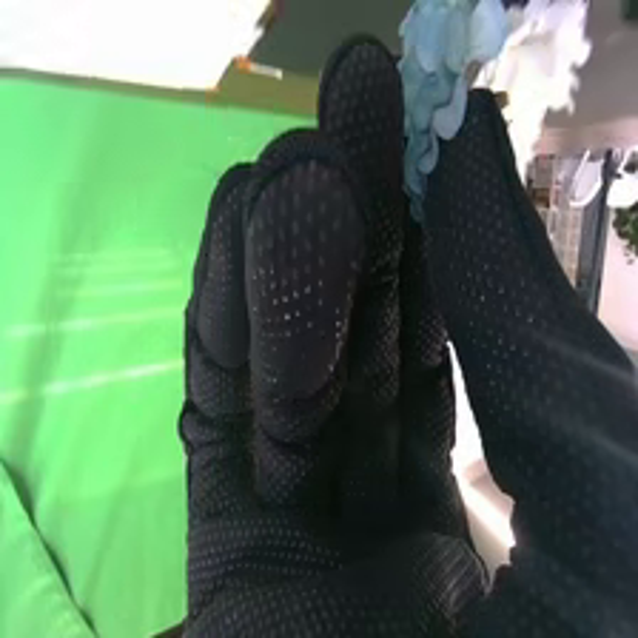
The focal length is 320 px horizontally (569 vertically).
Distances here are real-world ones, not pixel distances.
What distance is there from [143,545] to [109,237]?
0.586m

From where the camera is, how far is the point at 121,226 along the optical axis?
966 millimetres

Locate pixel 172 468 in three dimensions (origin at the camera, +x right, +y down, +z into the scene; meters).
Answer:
(-0.511, 0.292, 1.095)

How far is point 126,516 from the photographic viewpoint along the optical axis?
41.59 inches

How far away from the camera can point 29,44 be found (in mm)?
195

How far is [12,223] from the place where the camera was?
0.869 metres

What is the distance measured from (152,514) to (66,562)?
257mm

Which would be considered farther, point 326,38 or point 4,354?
point 4,354

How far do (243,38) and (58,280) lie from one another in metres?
1.031

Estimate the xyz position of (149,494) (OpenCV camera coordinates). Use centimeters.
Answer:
(-57.9, 33.6, 107.5)

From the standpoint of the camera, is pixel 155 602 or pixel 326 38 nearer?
pixel 326 38

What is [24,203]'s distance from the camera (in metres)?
0.871

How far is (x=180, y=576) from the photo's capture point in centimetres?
115.1

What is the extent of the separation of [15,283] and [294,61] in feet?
3.512

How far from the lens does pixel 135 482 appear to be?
105.4cm

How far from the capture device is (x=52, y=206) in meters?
0.893

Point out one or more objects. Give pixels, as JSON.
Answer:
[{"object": "pale-blue flower", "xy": [431, 64]}]
